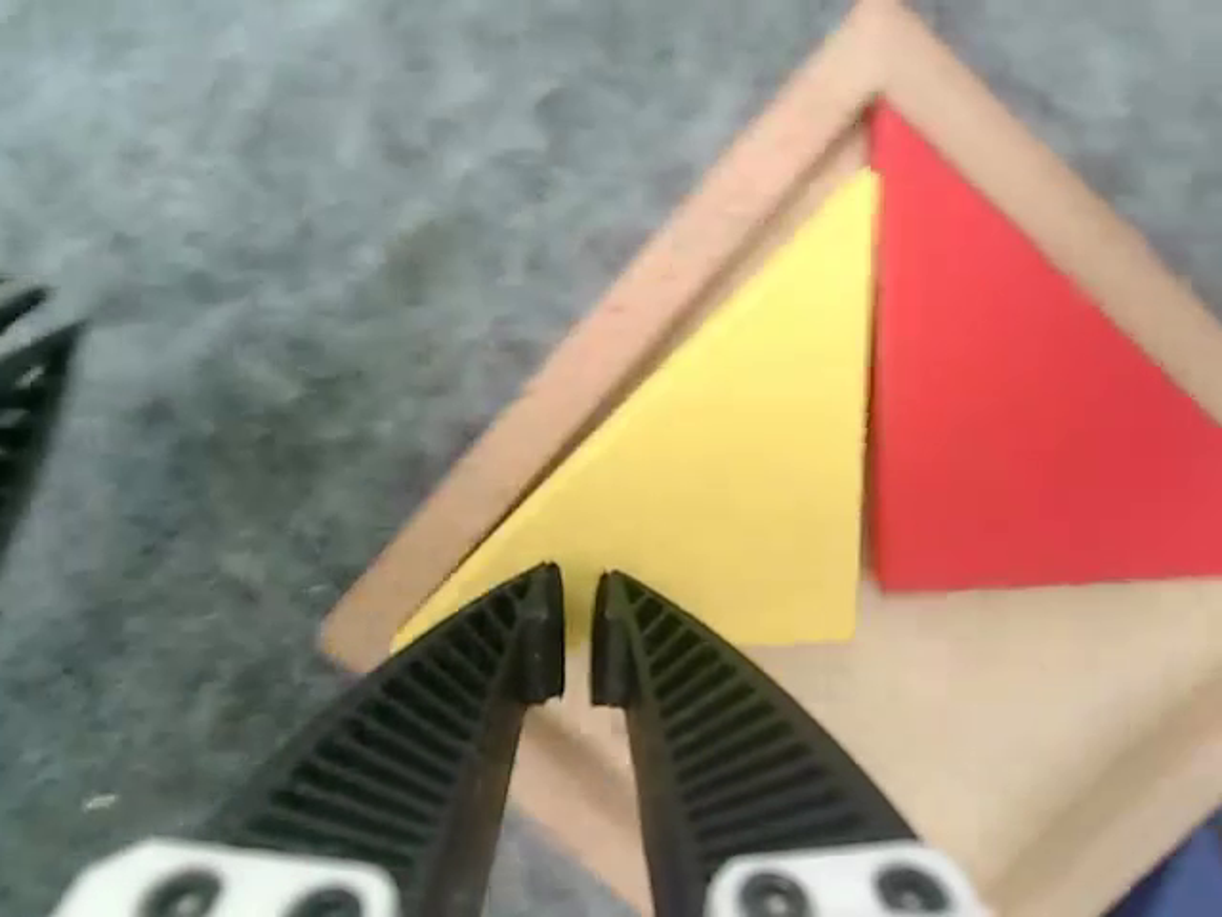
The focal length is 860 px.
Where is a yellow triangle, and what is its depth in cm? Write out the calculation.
Position in the image: (726, 461)
Opposite edges: (623, 402), (854, 627)
Size in pixels = √((854 − 623)² + (627 − 402)²) = 322 px
Physical size ≈ 4.9 cm
Distance from the camera = focal length × physical size / size in pixels = 860 × 4.9 / 322 = 13.1 cm
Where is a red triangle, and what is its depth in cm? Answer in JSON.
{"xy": [1012, 383], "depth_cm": 12.9}
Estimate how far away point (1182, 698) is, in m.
0.140
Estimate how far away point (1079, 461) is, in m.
0.130
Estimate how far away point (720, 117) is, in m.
0.134
